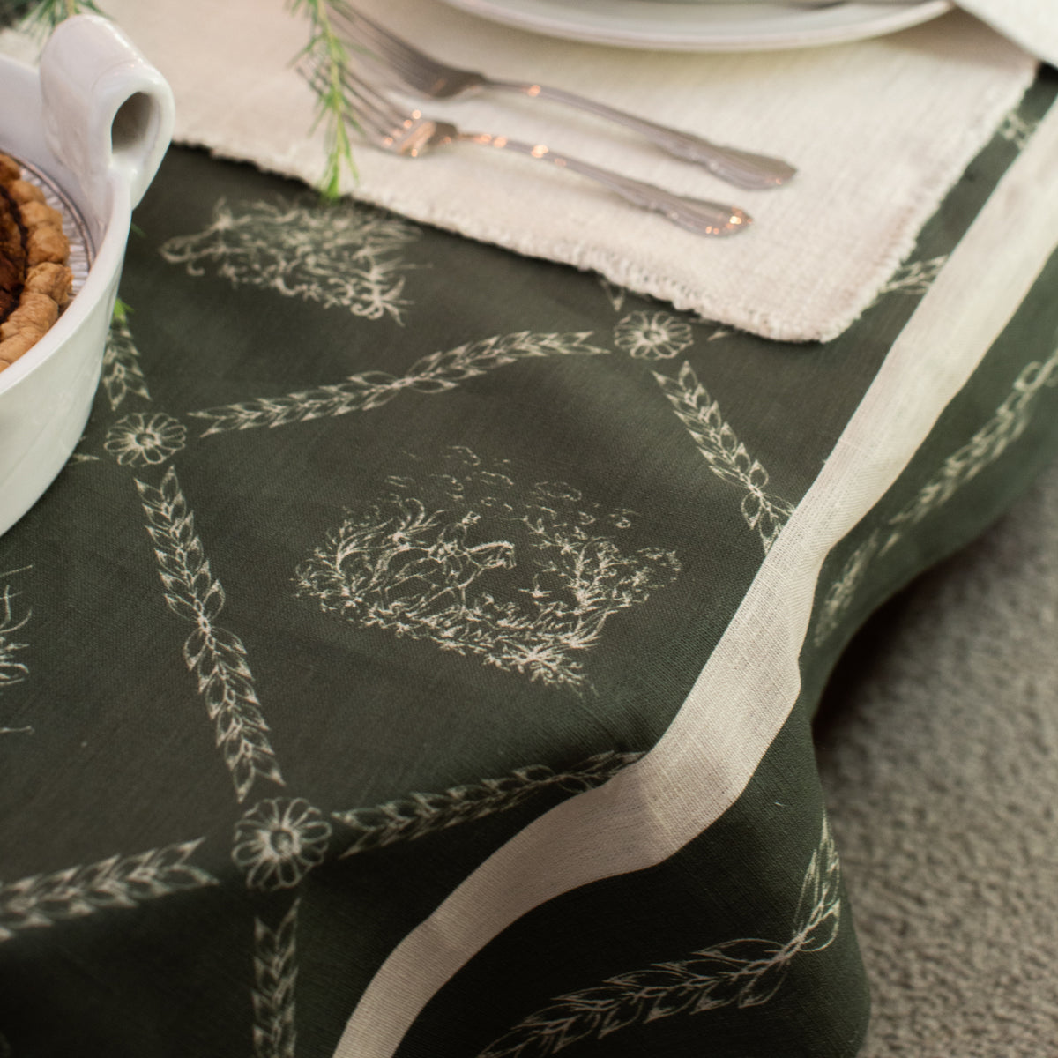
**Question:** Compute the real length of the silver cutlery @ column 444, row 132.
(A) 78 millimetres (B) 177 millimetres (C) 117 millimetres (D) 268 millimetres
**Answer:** B

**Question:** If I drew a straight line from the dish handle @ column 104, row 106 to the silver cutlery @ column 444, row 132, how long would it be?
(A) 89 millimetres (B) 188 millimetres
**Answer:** B

